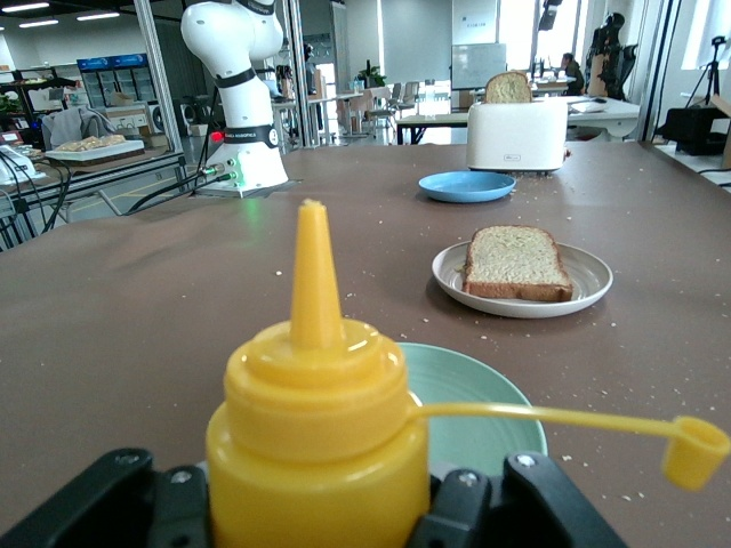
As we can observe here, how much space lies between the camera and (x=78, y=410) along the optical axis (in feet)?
1.19

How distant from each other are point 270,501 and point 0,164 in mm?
1697

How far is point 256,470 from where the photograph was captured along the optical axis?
3.37 inches

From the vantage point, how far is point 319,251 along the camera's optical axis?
3.53 inches

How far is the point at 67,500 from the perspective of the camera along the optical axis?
0.290 ft

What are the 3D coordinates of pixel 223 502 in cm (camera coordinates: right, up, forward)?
(-3.0, -4.7, 9.1)

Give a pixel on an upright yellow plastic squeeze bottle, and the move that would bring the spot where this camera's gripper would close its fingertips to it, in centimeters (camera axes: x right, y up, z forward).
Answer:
[318, 424], offset (0.1, 3.2, -8.2)

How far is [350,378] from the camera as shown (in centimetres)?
8.6

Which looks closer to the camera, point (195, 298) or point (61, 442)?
point (61, 442)

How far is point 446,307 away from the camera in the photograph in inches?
19.23

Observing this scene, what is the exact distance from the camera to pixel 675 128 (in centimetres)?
126.0

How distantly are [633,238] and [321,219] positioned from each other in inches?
27.00

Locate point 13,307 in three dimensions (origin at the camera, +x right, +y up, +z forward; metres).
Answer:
(-0.447, -0.040, 0.550)

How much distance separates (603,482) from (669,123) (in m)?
1.37

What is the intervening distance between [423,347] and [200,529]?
29.1 centimetres

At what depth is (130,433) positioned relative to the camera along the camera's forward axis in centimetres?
33.6

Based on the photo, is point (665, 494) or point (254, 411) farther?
point (665, 494)

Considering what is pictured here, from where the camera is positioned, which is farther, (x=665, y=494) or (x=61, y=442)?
(x=61, y=442)
